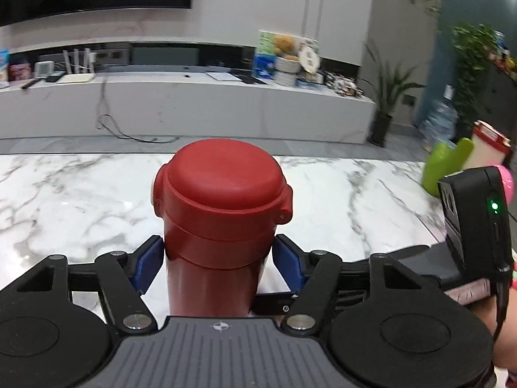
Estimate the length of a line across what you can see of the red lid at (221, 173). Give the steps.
True span ~ 5.0 cm
Edge pixels: (167, 172), (283, 176)
Span in the image = sqrt((283 - 167)**2 + (176 - 172)**2) = 116 px
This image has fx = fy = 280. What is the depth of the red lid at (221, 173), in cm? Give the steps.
Depth = focal length * true span / span in the image = 280 * 5.0 / 116 = 12.1 cm
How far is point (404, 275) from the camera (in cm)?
7.5
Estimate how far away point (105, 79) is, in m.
1.336
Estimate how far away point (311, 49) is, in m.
1.533
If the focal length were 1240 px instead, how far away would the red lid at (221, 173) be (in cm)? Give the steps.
Depth = focal length * true span / span in the image = 1240 * 5.0 / 116 = 53.4 cm
